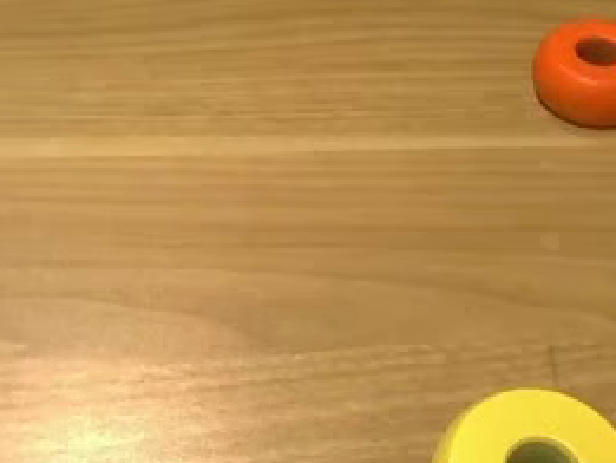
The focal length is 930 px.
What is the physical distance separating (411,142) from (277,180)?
4.8 cm

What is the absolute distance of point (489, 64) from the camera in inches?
13.32

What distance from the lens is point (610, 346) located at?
0.254 metres

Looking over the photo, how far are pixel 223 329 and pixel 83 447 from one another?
1.88 inches

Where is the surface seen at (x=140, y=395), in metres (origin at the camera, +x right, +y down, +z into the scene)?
(-0.043, 0.042, 0.249)

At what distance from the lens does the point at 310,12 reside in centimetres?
36.3

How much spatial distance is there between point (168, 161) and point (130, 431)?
3.89 inches

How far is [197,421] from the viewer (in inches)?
9.55

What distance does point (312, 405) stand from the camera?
0.244m

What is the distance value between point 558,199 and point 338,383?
0.319ft

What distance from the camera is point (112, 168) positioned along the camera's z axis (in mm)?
306

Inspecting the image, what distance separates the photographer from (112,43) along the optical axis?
0.352 metres

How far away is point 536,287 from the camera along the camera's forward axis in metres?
0.268

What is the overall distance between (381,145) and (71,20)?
0.139 metres

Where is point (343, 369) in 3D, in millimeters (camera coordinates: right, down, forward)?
(10, 37, 251)

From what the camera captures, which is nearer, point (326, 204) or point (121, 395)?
point (121, 395)

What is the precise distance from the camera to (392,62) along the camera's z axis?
34.1 centimetres

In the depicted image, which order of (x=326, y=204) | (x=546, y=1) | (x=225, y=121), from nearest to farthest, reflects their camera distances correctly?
(x=326, y=204)
(x=225, y=121)
(x=546, y=1)

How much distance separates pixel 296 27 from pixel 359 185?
0.293ft

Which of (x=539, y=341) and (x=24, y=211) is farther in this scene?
(x=24, y=211)

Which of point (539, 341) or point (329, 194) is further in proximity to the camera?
point (329, 194)

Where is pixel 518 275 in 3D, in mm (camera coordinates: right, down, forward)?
(62, 13, 272)

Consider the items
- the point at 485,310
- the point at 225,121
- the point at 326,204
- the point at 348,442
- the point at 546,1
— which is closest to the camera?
the point at 348,442
